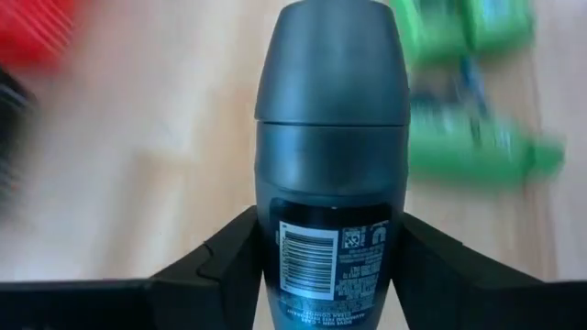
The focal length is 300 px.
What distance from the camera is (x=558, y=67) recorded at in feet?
0.627

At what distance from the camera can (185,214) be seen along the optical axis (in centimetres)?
17.6

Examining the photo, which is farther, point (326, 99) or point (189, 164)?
point (189, 164)

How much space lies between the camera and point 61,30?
0.671 feet

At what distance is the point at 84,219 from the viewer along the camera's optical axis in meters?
0.178

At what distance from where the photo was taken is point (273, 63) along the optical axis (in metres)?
0.076

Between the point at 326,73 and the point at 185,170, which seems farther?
the point at 185,170

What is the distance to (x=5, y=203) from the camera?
0.182 m

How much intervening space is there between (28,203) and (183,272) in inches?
7.33

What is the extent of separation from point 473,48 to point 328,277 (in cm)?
17.5

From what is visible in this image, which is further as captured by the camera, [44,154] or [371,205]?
[44,154]

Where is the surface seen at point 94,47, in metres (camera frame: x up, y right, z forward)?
(0.086, -0.144, 0.210)

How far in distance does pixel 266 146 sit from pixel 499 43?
17.6 cm

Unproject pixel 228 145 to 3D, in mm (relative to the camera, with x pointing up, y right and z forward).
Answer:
(14, -42, 186)

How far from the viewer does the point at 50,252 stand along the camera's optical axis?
17.3 cm

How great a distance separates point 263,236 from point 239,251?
0.016 metres

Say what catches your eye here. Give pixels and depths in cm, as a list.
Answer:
- label [331, 266]: 7.6 cm
- dark grey oval container [331, 137]: 7.0 cm

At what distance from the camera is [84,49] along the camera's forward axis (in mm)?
210
